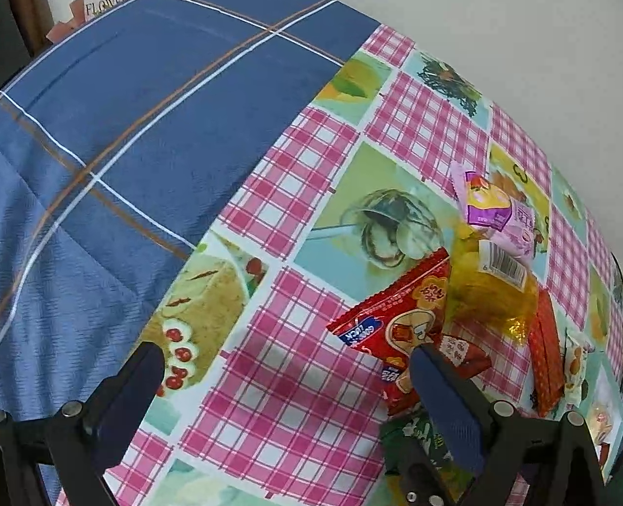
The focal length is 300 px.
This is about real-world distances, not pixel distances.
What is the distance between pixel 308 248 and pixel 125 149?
0.459 feet

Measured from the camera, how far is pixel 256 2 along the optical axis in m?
0.257

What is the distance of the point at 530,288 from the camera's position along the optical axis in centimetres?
17.9

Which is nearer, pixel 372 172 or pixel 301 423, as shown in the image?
pixel 301 423

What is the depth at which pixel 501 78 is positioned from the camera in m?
0.282

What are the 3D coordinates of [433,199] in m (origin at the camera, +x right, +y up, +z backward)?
(0.097, 0.042, -0.224)

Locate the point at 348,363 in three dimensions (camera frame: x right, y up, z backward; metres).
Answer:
(0.022, -0.064, -0.168)

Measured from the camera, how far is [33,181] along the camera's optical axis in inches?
5.40

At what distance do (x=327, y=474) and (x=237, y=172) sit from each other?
0.196m

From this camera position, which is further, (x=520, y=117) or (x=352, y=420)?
(x=520, y=117)

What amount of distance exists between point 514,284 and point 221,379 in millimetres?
196

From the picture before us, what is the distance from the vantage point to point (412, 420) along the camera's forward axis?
0.491 ft

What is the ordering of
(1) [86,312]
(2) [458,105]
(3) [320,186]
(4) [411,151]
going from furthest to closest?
(2) [458,105] → (4) [411,151] → (3) [320,186] → (1) [86,312]

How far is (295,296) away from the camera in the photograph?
0.170 m

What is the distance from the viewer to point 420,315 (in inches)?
5.38

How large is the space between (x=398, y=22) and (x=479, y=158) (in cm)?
21.1

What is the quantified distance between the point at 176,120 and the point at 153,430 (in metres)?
0.200

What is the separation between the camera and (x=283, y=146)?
0.199 metres

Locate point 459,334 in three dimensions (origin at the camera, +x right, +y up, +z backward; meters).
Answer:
(0.110, -0.058, -0.197)

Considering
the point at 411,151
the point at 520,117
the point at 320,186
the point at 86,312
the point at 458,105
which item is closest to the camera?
the point at 86,312

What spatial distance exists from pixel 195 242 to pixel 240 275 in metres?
0.032

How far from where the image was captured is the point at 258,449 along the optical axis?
0.139m

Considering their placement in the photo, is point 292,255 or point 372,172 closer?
point 292,255
